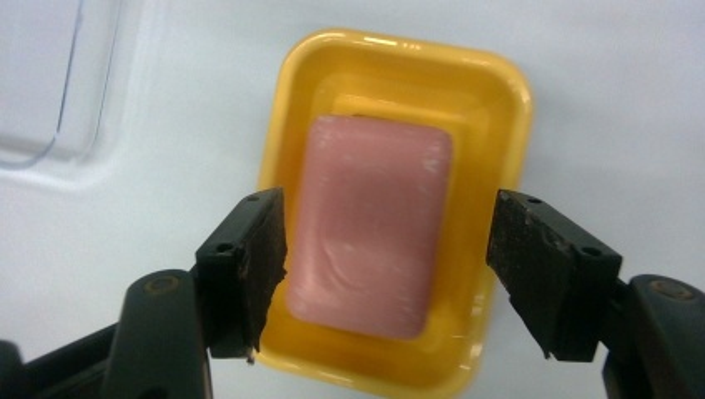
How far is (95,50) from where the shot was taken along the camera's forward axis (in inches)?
7.00

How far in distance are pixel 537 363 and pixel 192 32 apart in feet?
0.73

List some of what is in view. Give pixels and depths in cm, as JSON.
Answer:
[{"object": "yellow soap dish", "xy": [489, 100], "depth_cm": 13.6}]

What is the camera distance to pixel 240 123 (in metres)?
0.17

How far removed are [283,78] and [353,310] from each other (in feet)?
0.29

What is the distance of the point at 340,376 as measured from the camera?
0.439ft

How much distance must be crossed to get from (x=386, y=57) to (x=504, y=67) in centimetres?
4.1

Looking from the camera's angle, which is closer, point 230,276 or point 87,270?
point 230,276

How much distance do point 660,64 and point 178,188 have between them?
224 mm

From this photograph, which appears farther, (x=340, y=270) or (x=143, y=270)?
(x=143, y=270)

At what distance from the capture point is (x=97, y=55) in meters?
0.18

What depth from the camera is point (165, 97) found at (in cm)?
17.5

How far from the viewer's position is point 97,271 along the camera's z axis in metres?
0.18

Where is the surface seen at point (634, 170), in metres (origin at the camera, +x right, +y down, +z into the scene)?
(0.123, -0.012, 0.156)

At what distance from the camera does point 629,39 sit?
0.15 m

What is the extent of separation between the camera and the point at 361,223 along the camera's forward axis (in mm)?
126

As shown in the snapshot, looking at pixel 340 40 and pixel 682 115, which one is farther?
pixel 682 115

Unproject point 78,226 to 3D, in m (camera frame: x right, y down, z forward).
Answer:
(-0.138, 0.014, 0.182)
